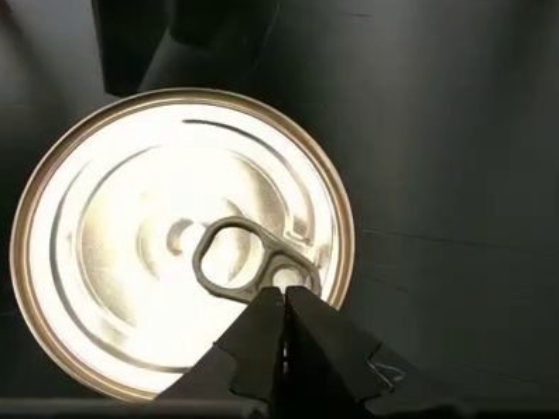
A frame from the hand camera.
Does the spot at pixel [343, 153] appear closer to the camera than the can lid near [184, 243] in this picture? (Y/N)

N.

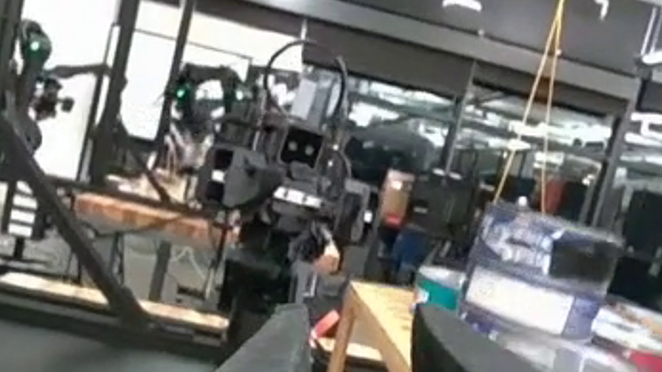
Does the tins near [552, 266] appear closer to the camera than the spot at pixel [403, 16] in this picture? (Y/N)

Y.

